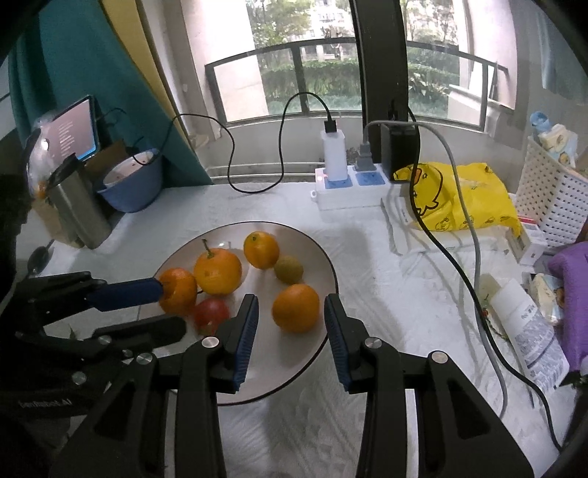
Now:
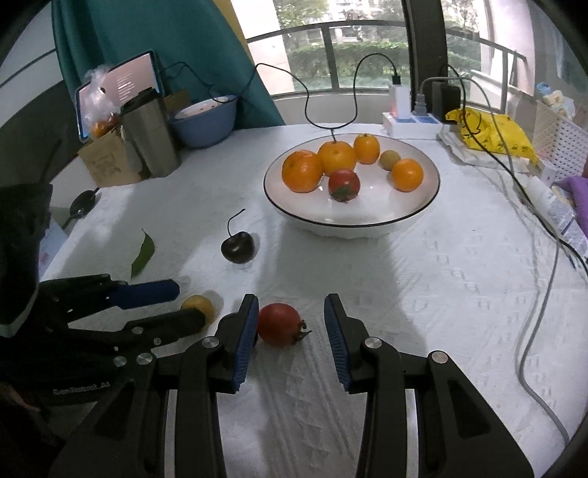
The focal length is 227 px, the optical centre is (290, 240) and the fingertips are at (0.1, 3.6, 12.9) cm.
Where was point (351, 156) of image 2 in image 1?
[231, 271]
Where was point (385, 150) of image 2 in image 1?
[283, 257]
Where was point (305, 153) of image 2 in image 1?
[177, 274]
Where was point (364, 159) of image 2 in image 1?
[258, 264]
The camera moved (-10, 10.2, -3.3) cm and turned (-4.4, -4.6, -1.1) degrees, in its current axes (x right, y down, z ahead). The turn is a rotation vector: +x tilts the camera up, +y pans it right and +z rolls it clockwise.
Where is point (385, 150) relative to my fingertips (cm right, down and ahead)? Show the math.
Match in image 1: (283, 257)
Lens distortion: too large to triangulate
Depth by eye ≈ 24.1 cm
Right of the camera ≈ 11.4 cm
Down from the camera ≈ -10.8 cm
Offset = (right, down, depth) − fingertips = (11.4, -10.8, 24.1) − (0.1, 3.6, 12.9) = (11.3, -14.4, 11.2) cm
If I closed now, would that point be between the fingertips? no
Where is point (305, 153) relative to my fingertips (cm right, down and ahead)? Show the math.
Match in image 1: (177, 274)
Lens distortion: too large to triangulate
Depth by eye ≈ 21.4 cm
Right of the camera ≈ 1.4 cm
Down from the camera ≈ -8.6 cm
Offset = (right, down, depth) − fingertips = (1.4, -8.6, 21.4) − (0.1, 3.6, 12.9) = (1.3, -12.2, 8.5) cm
If I closed now, would that point be between the fingertips? no
